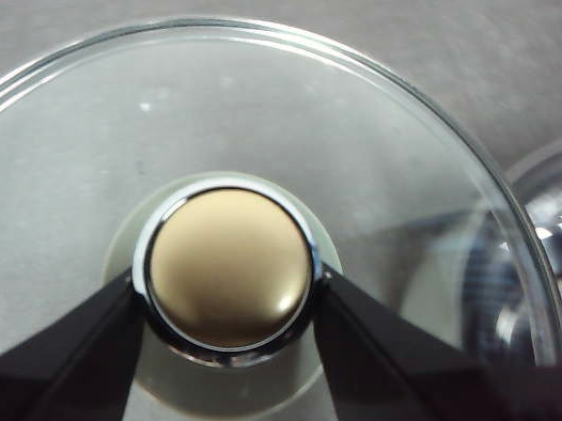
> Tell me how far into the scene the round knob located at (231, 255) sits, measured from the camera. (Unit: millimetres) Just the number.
107
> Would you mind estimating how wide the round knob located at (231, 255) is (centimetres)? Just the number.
3.5
